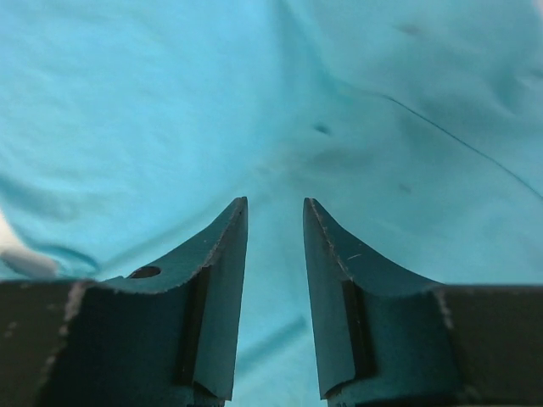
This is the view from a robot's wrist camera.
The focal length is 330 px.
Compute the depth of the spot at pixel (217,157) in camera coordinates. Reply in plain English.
The spot at pixel (217,157) appears at a camera distance of 0.213 meters.
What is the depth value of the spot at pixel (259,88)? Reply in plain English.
The spot at pixel (259,88) has a depth from the camera of 0.204 meters.
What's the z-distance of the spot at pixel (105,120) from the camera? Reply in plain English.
The range from the camera to the spot at pixel (105,120) is 0.218 meters.
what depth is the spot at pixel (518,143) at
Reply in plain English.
The camera's distance to the spot at pixel (518,143) comes out to 0.188 meters.
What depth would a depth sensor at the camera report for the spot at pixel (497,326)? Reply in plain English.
The spot at pixel (497,326) sits 0.033 meters from the camera.
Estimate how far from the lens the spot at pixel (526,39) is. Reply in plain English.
The spot at pixel (526,39) is at a depth of 0.182 meters.
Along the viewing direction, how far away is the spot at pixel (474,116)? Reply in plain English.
The depth at the spot at pixel (474,116) is 0.189 meters.
